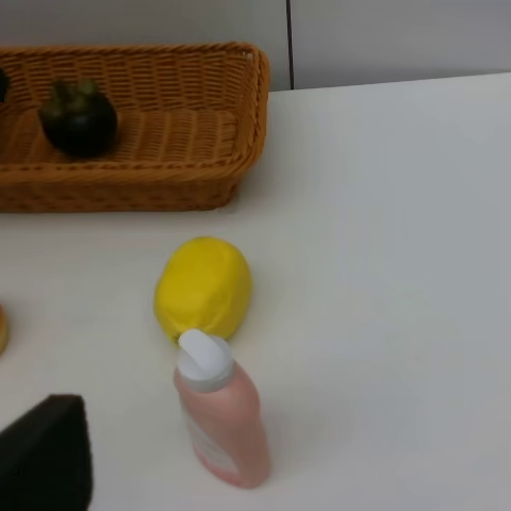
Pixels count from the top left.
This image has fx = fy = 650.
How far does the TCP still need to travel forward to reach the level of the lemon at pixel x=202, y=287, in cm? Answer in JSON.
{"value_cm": 29.7}

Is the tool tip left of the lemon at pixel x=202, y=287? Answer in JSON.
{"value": false}

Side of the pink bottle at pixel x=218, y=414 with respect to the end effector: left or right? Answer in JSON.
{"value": "left"}

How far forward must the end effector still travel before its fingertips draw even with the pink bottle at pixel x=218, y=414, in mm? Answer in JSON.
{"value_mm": 177}

